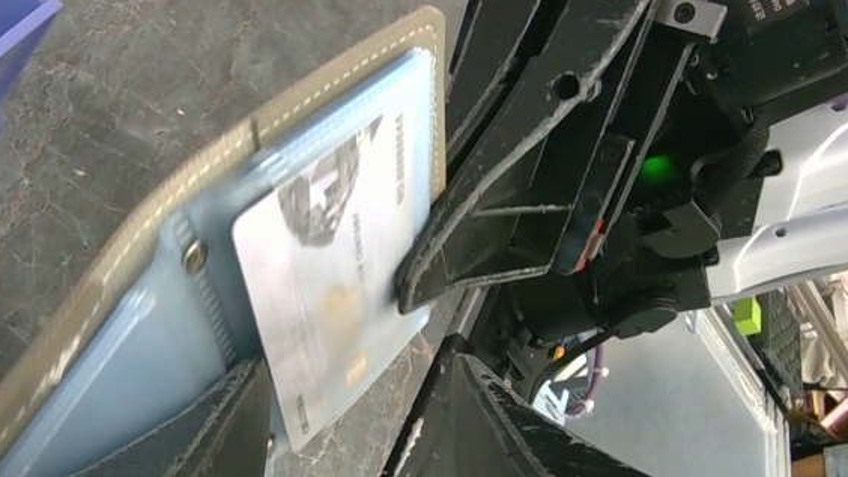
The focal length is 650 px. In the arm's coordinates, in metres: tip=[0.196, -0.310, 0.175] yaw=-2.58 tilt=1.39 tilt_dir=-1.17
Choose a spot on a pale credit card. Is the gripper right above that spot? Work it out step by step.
Pale credit card: pixel (322, 236)
Where the gripper would land: (311, 387)
Gap right in the picture ≈ -0.019 m
Gap up in the picture ≈ 0.023 m
Picture right, in the arm's axes = (cos(yaw), sin(yaw)) = (cos(-2.58), sin(-2.58)) = (-0.846, -0.533)
Picture up, in the arm's axes = (-sin(yaw), cos(yaw)) = (0.533, -0.846)
Move = gap right * picture right + gap up * picture up = -0.019 * (-0.846, -0.533) + 0.023 * (0.533, -0.846) = (0.028, -0.009) m
New position = tip + move = (0.196, -0.310) + (0.028, -0.009) = (0.224, -0.319) m
Length of the move = sqrt(0.028^2 + (-0.009)^2) = 0.029 m
Lined up (within 0.02 m)? 0.029 >= 0.02, so no
